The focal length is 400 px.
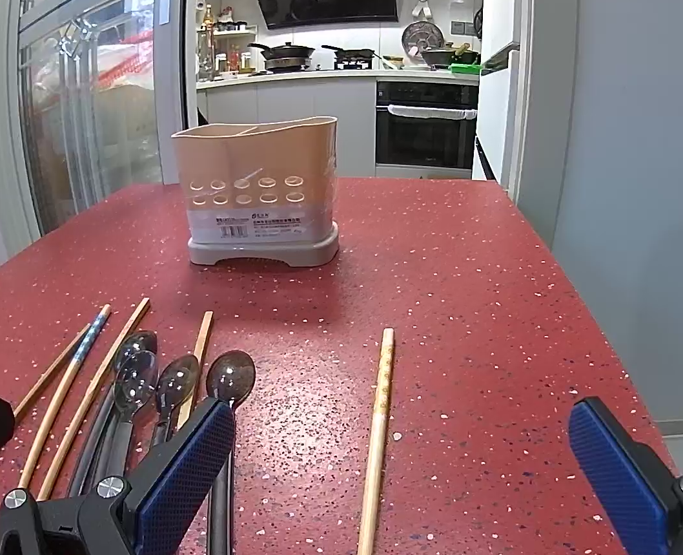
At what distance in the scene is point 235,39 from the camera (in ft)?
7.600

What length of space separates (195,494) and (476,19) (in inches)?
103.62

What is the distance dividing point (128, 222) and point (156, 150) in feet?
1.599

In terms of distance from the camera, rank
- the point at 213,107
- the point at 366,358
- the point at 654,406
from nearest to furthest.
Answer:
the point at 366,358 → the point at 654,406 → the point at 213,107

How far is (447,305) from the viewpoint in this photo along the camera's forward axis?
305mm

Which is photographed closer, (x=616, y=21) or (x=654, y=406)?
(x=616, y=21)

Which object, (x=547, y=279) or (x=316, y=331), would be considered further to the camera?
(x=547, y=279)

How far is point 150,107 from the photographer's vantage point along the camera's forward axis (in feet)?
2.870

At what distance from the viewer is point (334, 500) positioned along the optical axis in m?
0.163

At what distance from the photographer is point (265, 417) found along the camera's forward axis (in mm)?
212

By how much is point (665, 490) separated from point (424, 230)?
0.407m

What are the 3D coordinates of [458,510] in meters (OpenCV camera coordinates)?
(0.049, 0.105, 0.151)

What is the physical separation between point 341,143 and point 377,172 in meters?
0.256

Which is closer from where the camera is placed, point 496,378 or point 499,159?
point 496,378

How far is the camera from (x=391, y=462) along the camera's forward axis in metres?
0.180

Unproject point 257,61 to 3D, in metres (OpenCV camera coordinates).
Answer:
(-0.605, -1.440, 2.353)

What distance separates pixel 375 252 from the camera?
0.398m

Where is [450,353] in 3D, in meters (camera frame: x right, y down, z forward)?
(0.071, 0.050, 0.252)

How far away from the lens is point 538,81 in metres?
0.464

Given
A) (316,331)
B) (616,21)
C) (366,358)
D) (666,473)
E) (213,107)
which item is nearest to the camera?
(666,473)

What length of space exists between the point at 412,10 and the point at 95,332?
2528 millimetres

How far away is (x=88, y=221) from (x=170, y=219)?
193mm

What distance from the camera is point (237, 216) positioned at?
1.190ft
